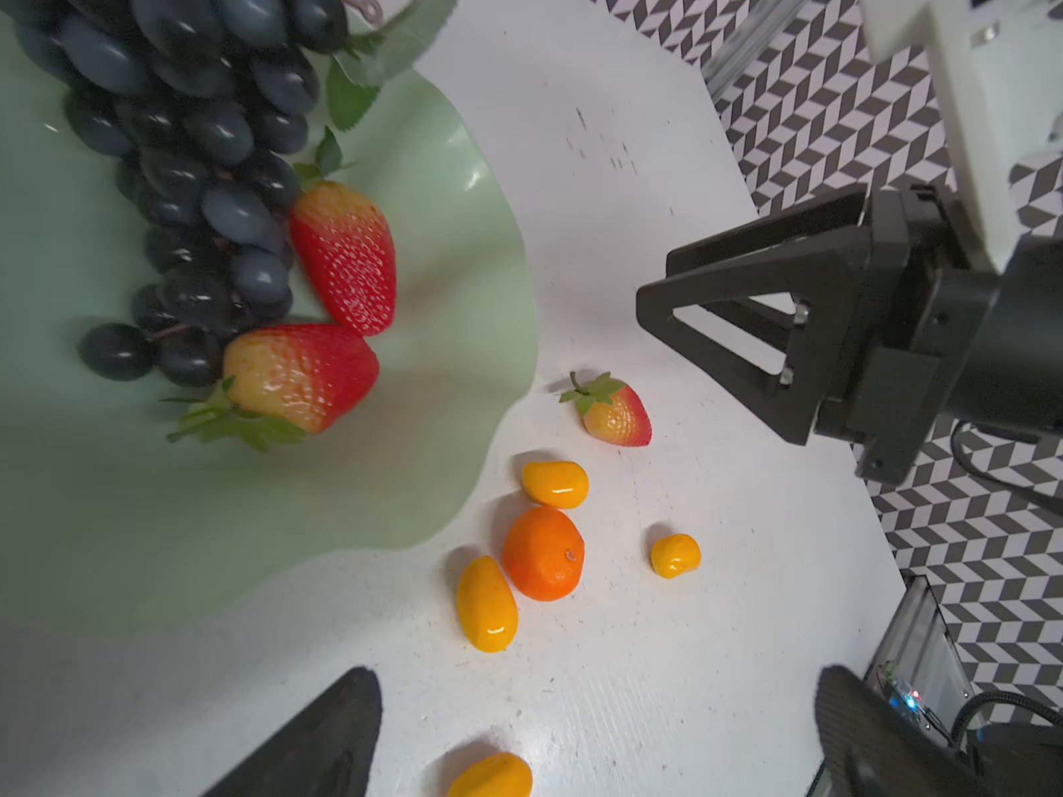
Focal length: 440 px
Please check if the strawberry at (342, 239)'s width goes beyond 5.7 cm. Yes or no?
no

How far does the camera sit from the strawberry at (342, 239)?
Depth: 17.7 cm.

